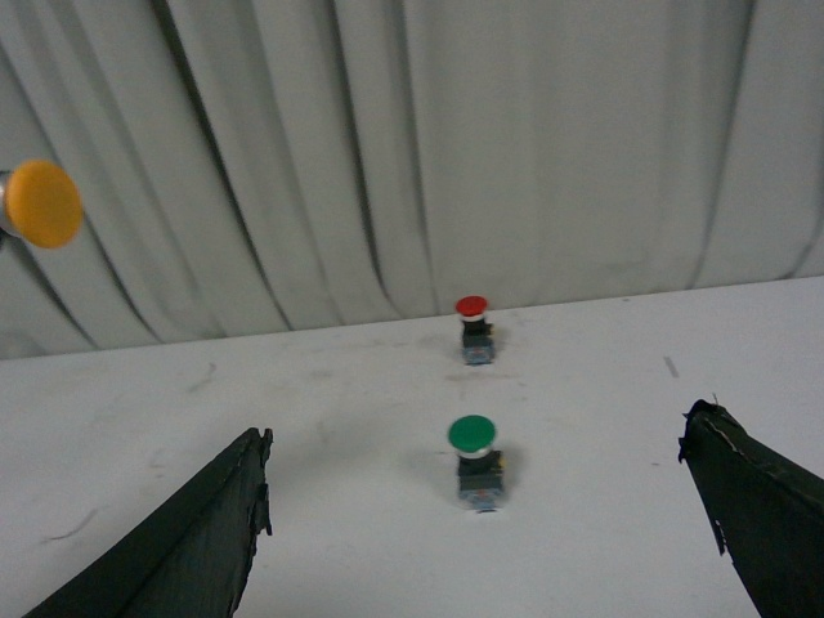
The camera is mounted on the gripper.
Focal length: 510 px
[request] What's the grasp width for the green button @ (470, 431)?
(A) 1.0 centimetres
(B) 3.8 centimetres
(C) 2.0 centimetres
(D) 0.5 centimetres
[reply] (B) 3.8 centimetres
